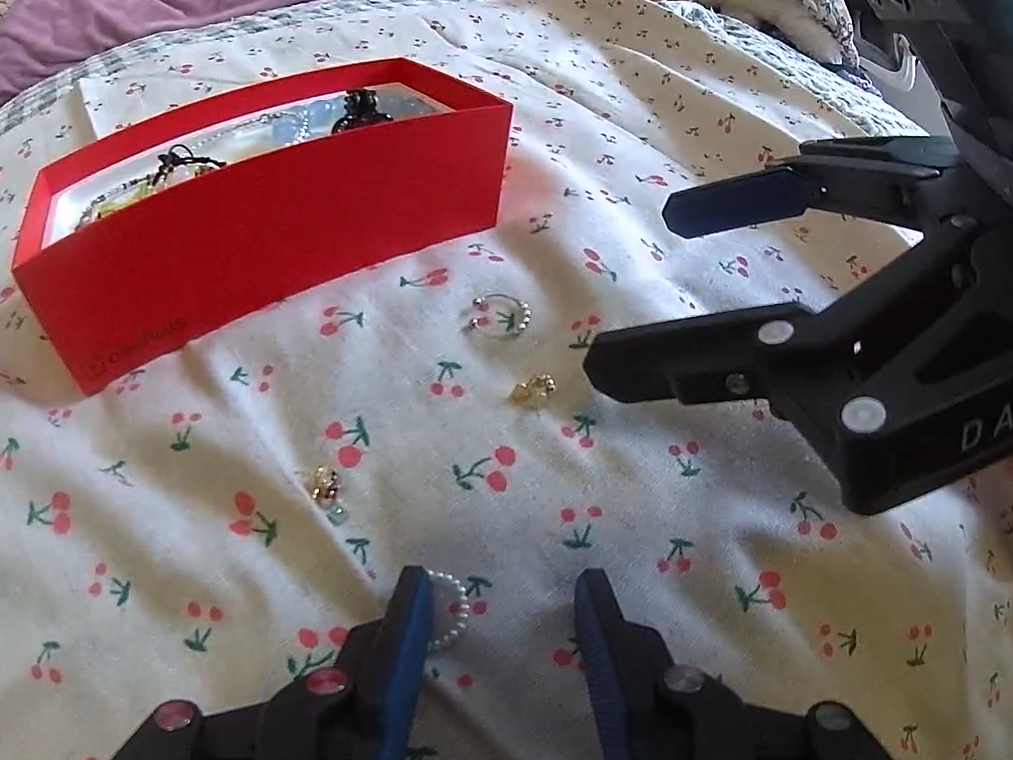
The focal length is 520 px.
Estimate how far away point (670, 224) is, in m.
0.170
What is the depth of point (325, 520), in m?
0.122
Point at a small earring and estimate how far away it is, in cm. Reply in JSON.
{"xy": [503, 321], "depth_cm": 16.3}
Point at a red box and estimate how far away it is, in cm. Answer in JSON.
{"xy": [211, 249], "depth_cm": 13.1}
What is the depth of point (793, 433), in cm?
14.8
